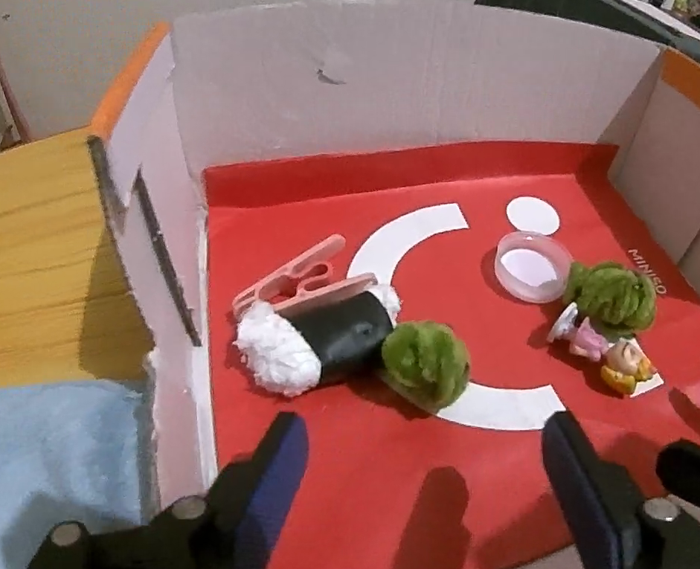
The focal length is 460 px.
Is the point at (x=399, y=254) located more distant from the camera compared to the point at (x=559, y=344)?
Yep.
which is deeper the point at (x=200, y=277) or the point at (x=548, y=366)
The point at (x=200, y=277).
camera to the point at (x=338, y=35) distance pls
About 19.0 centimetres.
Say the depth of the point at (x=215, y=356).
About 18.3 centimetres.
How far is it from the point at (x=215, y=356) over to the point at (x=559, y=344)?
About 15.1 centimetres.
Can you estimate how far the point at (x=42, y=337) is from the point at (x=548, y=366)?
About 24.6 centimetres.
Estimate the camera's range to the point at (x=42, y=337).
About 19.5 centimetres.
